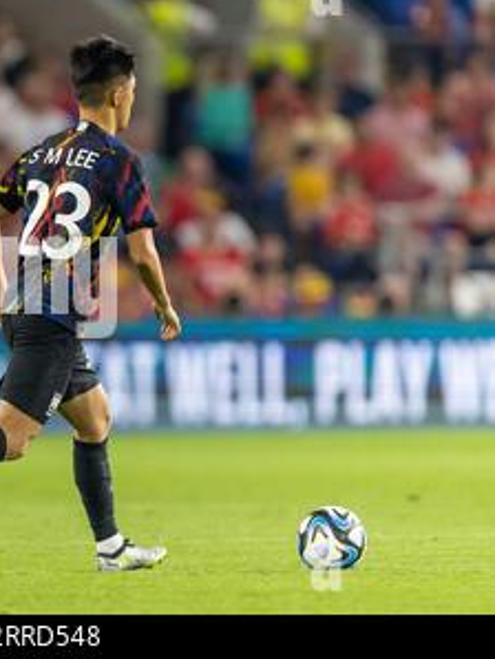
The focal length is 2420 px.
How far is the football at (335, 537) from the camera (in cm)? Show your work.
Edge pixels: (296, 537), (366, 537)
Physical size ≈ 30.2 cm
Apparent size = 366 − 296 = 70 px
Distance from the camera = focal length × physical size ÷ apparent size = 2420 × 30.2 ÷ 70 = 1044.1 cm
